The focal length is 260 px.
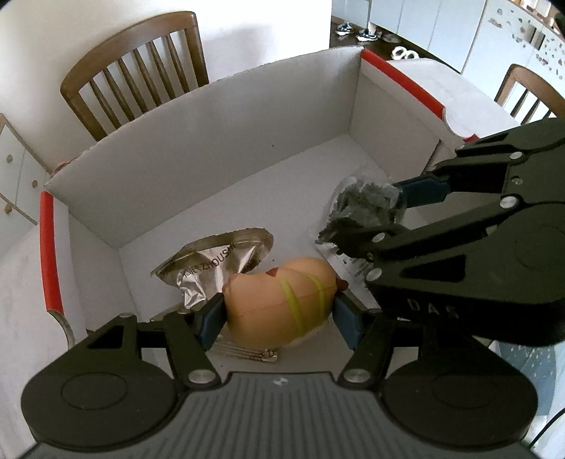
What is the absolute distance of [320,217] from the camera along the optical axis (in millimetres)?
228

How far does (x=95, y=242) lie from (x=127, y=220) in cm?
3.5

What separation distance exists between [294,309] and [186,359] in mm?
65

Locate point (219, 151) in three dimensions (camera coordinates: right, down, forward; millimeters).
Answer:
(-49, -68, 202)

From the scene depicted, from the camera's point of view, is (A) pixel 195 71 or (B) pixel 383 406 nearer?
(B) pixel 383 406

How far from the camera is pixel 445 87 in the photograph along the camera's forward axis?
13.00 inches

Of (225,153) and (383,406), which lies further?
(225,153)

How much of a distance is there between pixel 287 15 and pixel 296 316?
1106 millimetres

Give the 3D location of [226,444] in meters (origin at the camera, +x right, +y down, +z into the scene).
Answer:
(-0.010, 0.040, 0.038)

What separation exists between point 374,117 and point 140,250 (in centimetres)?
25.0

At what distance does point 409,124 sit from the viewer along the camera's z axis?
184mm

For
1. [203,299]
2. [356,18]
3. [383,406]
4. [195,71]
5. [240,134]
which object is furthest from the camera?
[356,18]

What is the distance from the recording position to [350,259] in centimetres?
20.1

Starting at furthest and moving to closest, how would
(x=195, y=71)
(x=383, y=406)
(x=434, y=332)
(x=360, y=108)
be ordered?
(x=195, y=71) → (x=360, y=108) → (x=434, y=332) → (x=383, y=406)

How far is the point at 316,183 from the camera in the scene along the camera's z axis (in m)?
0.243

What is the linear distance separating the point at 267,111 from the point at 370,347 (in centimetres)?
18.3

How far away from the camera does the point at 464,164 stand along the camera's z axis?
11.5cm

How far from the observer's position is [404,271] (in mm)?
89

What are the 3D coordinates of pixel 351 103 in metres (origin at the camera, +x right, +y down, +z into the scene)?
(0.070, -0.129, 0.230)

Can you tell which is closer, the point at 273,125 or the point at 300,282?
the point at 300,282

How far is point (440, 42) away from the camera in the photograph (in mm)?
1343

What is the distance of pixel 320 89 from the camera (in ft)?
0.650

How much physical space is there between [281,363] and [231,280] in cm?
9.0
